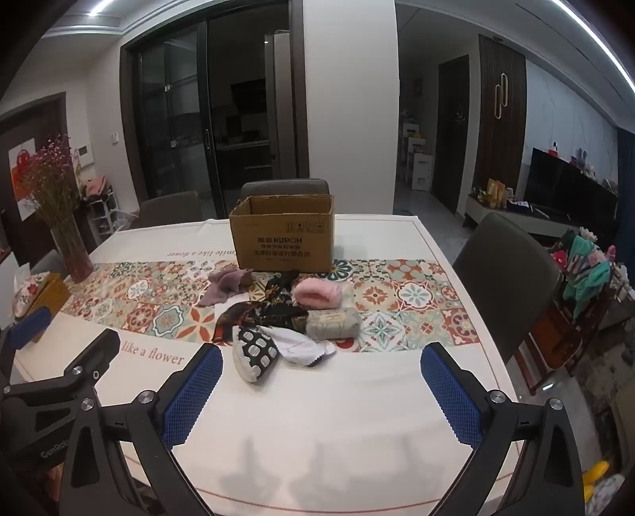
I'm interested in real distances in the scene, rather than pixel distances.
How far are the spot at [425, 335] and the spot at [415, 267] from each other?
=> The distance of the spot at [425, 335] from the spot at [415, 267] is about 22.5 centimeters.
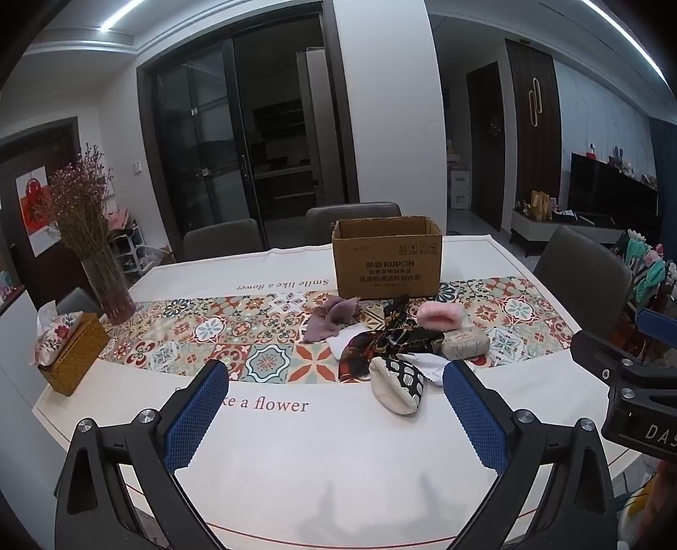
How far are the spot at [160, 423] and the spot at [510, 330] from each other?
=> The distance of the spot at [160, 423] from the spot at [510, 330] is about 56.3 centimeters.
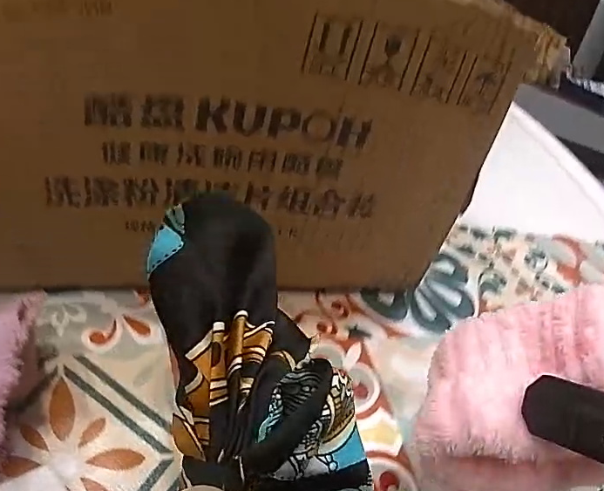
How far are the spot at [226, 275] and the spot at [82, 166] from each other?
=> The distance of the spot at [226, 275] from the spot at [82, 166] is about 7.9 centimeters.
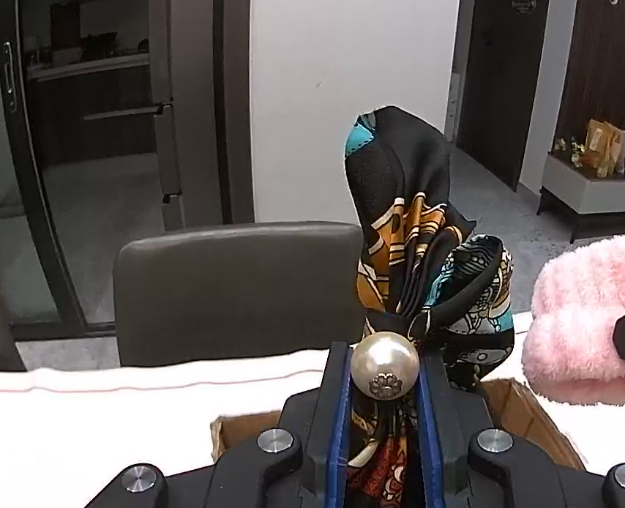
How far are the spot at [342, 337] and the spot at [357, 48] from each other?
=> The distance of the spot at [342, 337] from the spot at [357, 48] is about 86.2 centimeters.
